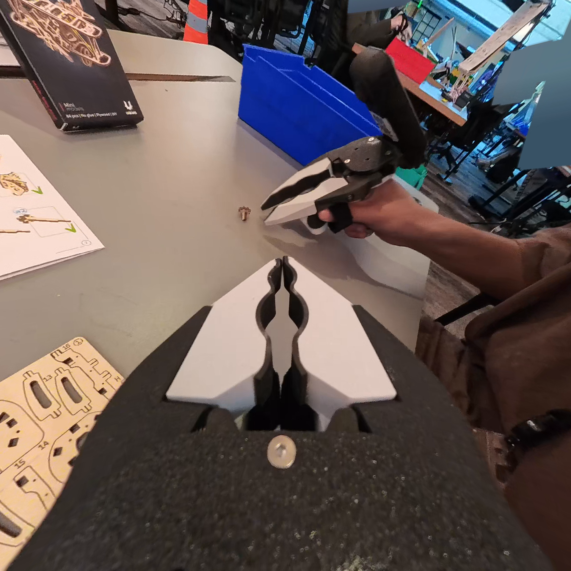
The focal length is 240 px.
Out of the plywood parts sheet seen at (40, 401) and the black kit box seen at (71, 62), which is closer in?
It looks like the plywood parts sheet is nearer.
What's the 3D distance the black kit box seen at (71, 62) to the white instruction sheet seen at (34, 216)?
It comes to 184 millimeters.
Tell me the distance from the viewpoint to the blue bin seen at (296, 108).
396 millimeters, roughly.
Estimate the camera's range to the spot at pixel (502, 33).
Its depth is about 1702 millimeters.
From where the camera sits, does the white instruction sheet seen at (34, 216) lie nearer than the spot at pixel (515, 8)? Answer yes or no.
yes
Work out how far the blue bin seen at (296, 108) is from the plywood parts sheet seen at (40, 401).
Estimated: 470 millimeters.
how far away is the spot at pixel (346, 53) from the spot at pixel (436, 167)
2643 millimeters
